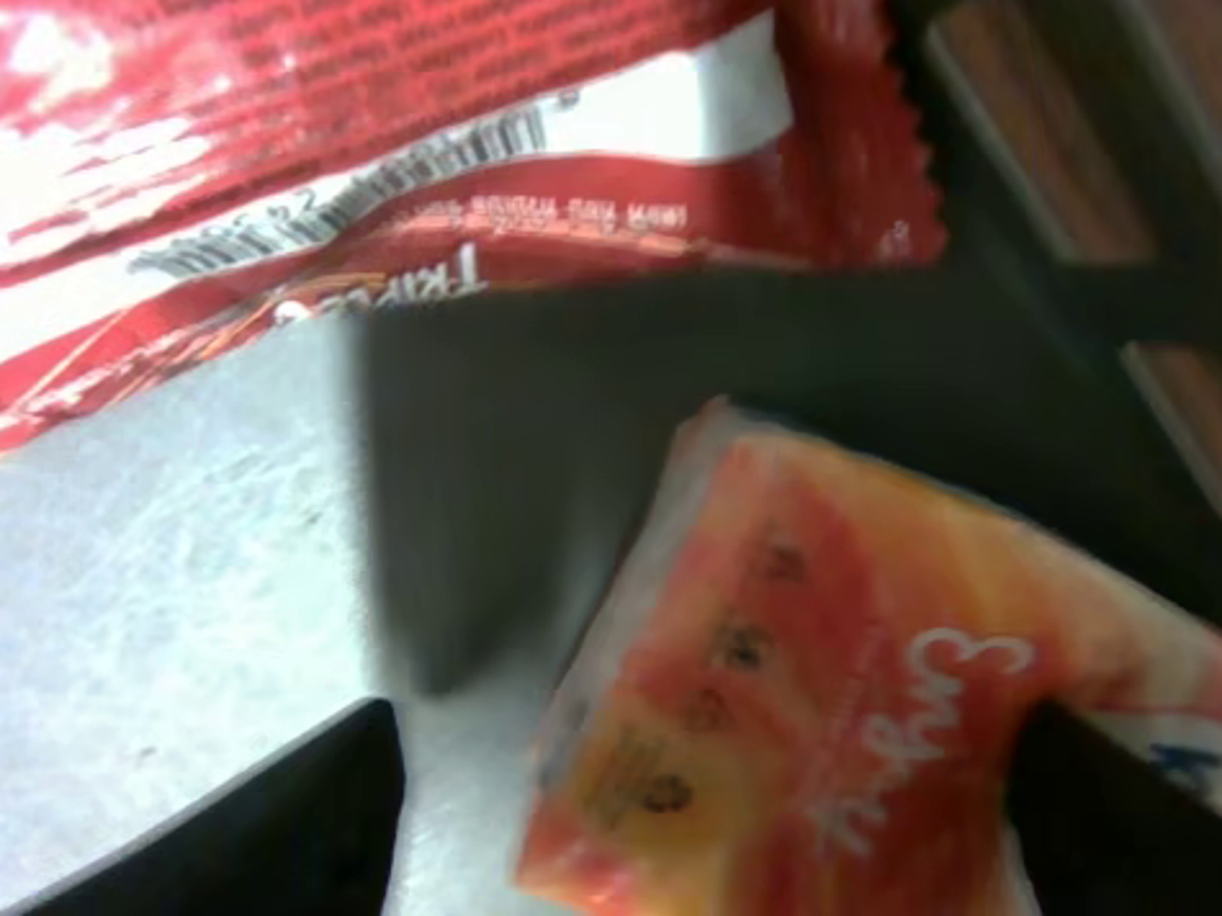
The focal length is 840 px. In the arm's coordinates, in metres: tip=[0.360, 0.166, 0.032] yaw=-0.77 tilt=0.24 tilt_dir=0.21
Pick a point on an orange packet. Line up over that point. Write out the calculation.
Orange packet: at (875, 662)
Where the gripper would land: (693, 749)
Gap right in the picture ≈ 0.017 m
Gap up in the picture ≈ 0.016 m
Picture right, in the arm's axes = (cos(yaw), sin(yaw)) = (cos(-0.77), sin(-0.77)) = (0.718, -0.696)
Picture up, in the arm's axes = (-sin(yaw), cos(yaw)) = (0.696, 0.718)
Move = gap right * picture right + gap up * picture up = 0.017 * (0.718, -0.696) + 0.016 * (0.696, 0.718) = (0.023, 0.000) m
Target = tip + move = (0.360, 0.166) + (0.023, 0.000) = (0.383, 0.166) m
Distance to move = sqrt(0.023^2 + 0.000^2) = 0.023 m
Lined up already (within 0.02 m)? 0.023 >= 0.02, so no
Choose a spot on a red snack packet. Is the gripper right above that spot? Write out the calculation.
Red snack packet: at (338, 145)
Where the gripper would land: (693, 749)
Gap right in the picture ≈ -0.031 m
Gap up in the picture ≈ 0.063 m
Picture right, in the arm's axes = (cos(yaw), sin(yaw)) = (cos(-0.77), sin(-0.77)) = (0.718, -0.696)
Picture up, in the arm's axes = (-sin(yaw), cos(yaw)) = (0.696, 0.718)
Move = gap right * picture right + gap up * picture up = -0.031 * (0.718, -0.696) + 0.063 * (0.696, 0.718) = (0.022, 0.067) m
Target = tip + move = (0.360, 0.166) + (0.022, 0.067) = (0.382, 0.233) m
Distance to move = sqrt(0.022^2 + 0.067^2) = 0.071 m
Lined up (within 0.02 m)? 0.071 >= 0.02, so no
